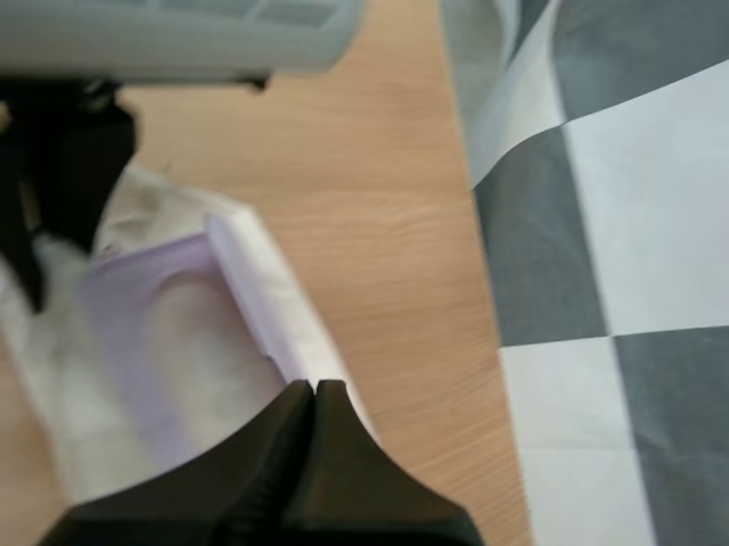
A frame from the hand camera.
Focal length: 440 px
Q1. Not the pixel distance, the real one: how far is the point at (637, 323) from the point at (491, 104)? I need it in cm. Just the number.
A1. 20.3

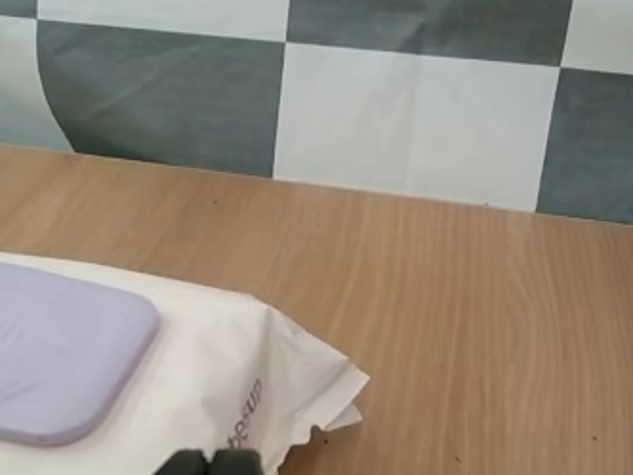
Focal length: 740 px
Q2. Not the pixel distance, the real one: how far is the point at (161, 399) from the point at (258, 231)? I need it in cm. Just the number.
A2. 20.9

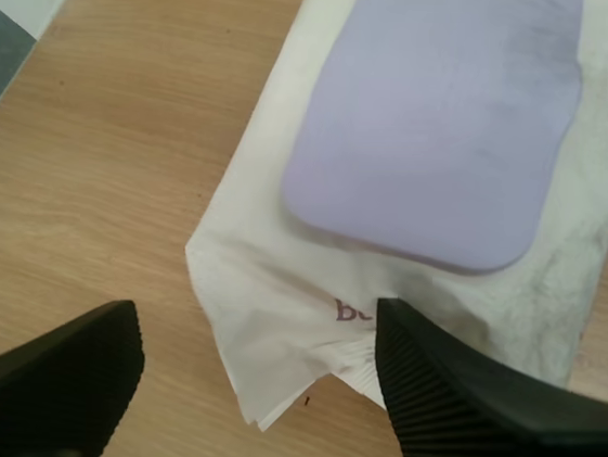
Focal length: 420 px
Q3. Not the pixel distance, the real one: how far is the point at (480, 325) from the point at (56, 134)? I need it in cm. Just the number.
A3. 23.5

